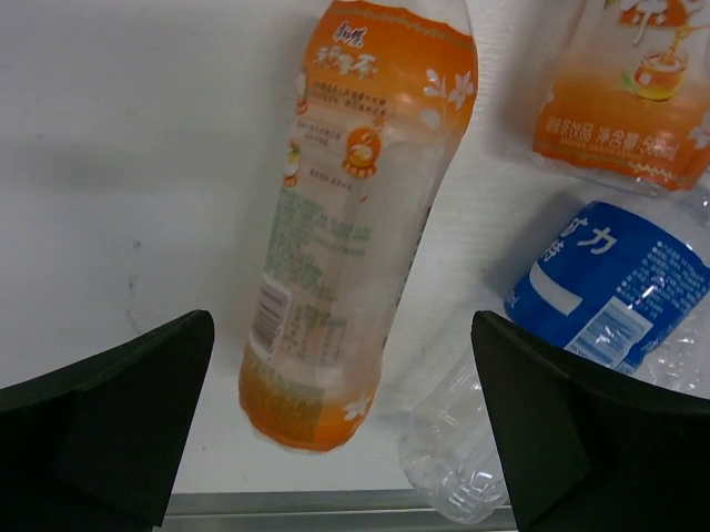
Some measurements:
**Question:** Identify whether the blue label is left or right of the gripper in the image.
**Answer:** right

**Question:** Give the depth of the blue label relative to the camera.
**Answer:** ~17.5 cm

